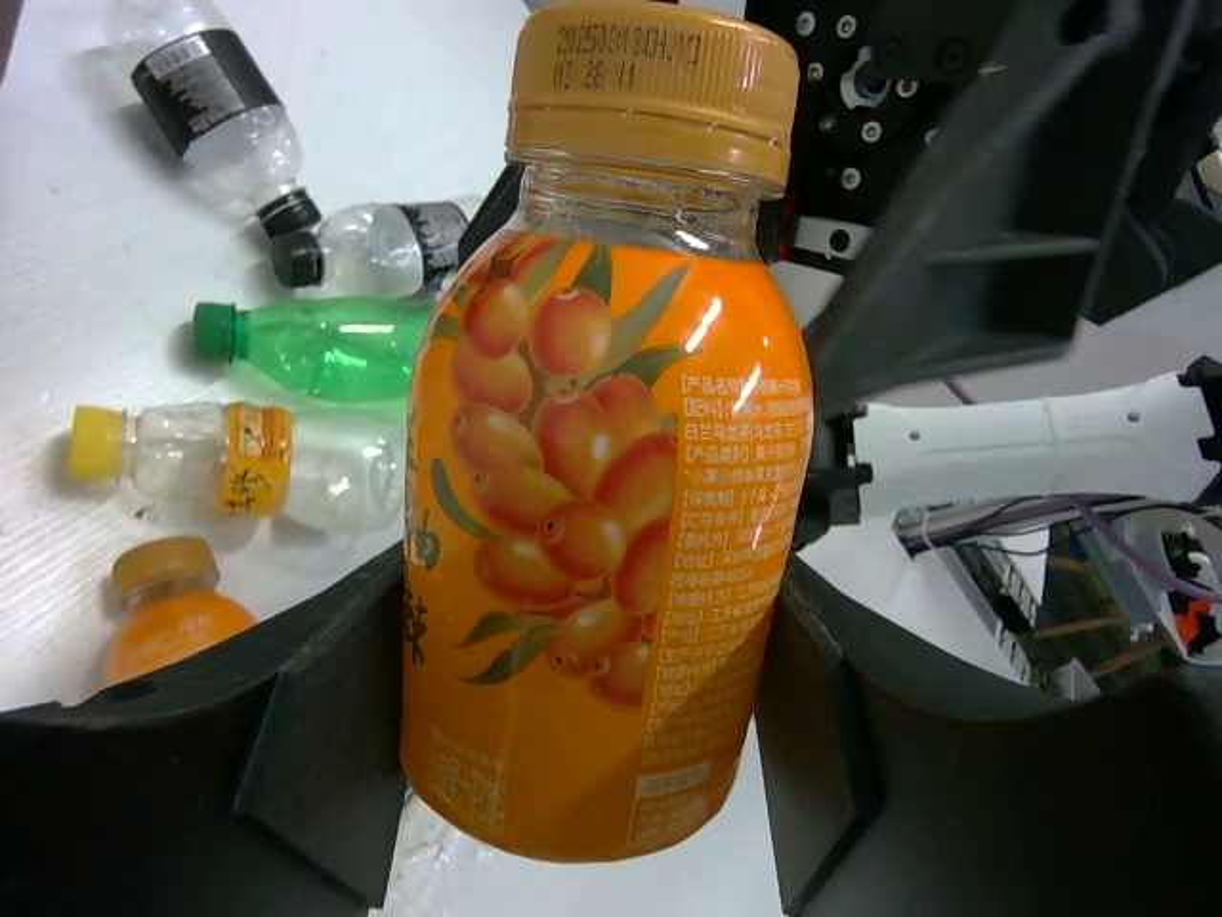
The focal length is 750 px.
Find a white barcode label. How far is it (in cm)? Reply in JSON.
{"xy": [176, 56], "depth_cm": 36.9}
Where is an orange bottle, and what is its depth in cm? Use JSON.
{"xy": [167, 577], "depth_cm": 31.6}
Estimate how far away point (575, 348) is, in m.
0.090
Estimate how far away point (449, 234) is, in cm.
45.2
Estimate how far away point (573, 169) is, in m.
0.094
